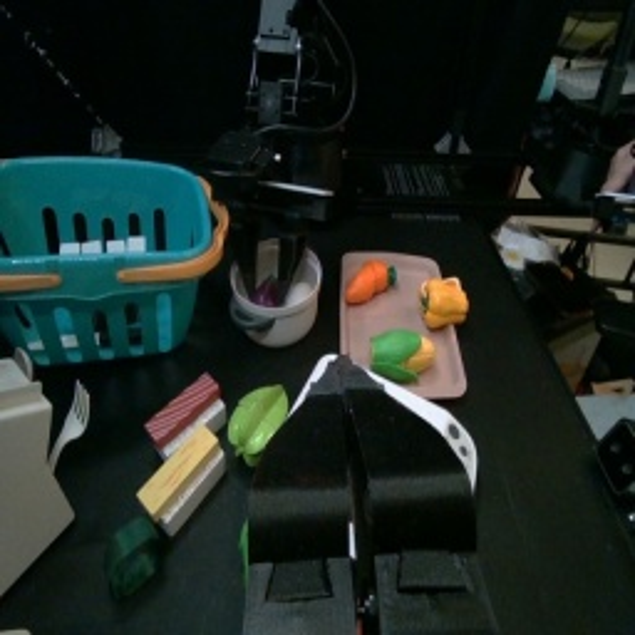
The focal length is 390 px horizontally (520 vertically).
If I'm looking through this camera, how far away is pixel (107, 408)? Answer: 41.0 centimeters
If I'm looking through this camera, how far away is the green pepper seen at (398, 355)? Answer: 42.8 centimeters
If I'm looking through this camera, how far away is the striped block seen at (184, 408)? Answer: 37.5 centimeters
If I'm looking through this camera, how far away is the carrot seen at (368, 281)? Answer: 51.0 centimeters
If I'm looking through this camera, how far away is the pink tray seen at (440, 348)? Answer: 47.5 centimeters
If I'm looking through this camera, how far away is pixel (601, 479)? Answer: 38.0 centimeters
